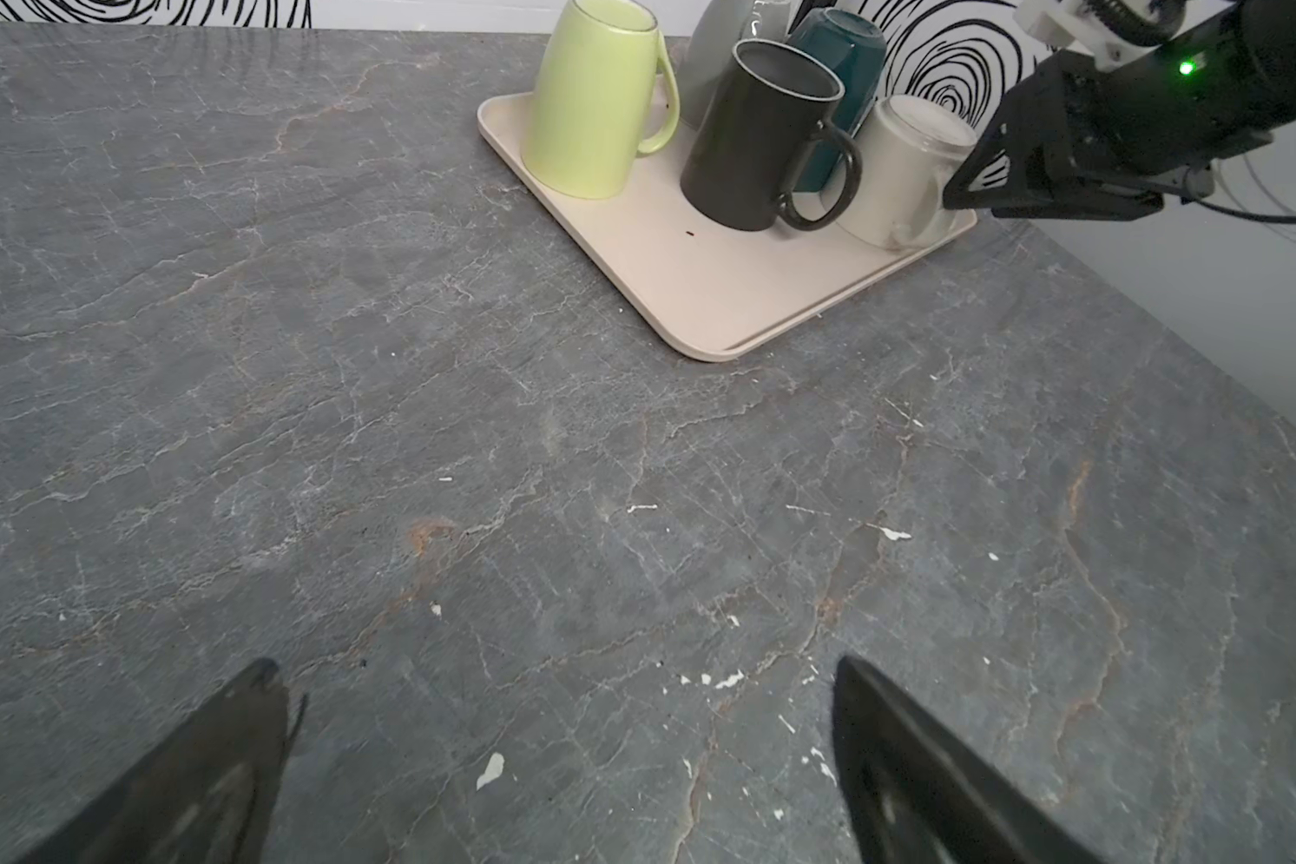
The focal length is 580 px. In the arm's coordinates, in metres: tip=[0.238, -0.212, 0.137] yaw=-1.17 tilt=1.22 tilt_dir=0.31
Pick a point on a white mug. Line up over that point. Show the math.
White mug: pixel (917, 138)
Going straight down, the gripper lands at: (462, 800)
Error right in the picture ≈ 0.266 m
Error up in the picture ≈ 0.349 m
Picture right, in the arm's axes = (cos(yaw), sin(yaw)) = (cos(-1.17), sin(-1.17)) = (0.390, -0.921)
Picture up, in the arm's axes = (-sin(yaw), cos(yaw)) = (0.921, 0.390)
Move = error right × picture right + error up × picture up = 0.266 × (0.390, -0.921) + 0.349 × (0.921, 0.390) = (0.425, -0.109) m
Target = tip + move = (0.238, -0.212) + (0.425, -0.109) = (0.663, -0.321) m
Length of the move = √(0.425² + (-0.109)²) = 0.439 m
Lined up already (within 0.02 m)? 0.439 ≥ 0.02, so no
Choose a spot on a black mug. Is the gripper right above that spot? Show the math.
Black mug: pixel (779, 91)
Going straight down, the gripper lands at: (462, 800)
Error right in the picture ≈ 0.148 m
Error up in the picture ≈ 0.332 m
Picture right, in the arm's axes = (cos(yaw), sin(yaw)) = (cos(-1.17), sin(-1.17)) = (0.390, -0.921)
Picture up, in the arm's axes = (-sin(yaw), cos(yaw)) = (0.921, 0.390)
Move = error right × picture right + error up × picture up = 0.148 × (0.390, -0.921) + 0.332 × (0.921, 0.390) = (0.363, -0.007) m
Target = tip + move = (0.238, -0.212) + (0.363, -0.007) = (0.601, -0.219) m
Length of the move = √(0.363² + (-0.007)²) = 0.363 m
Lined up (within 0.02 m)? 0.363 ≥ 0.02, so no
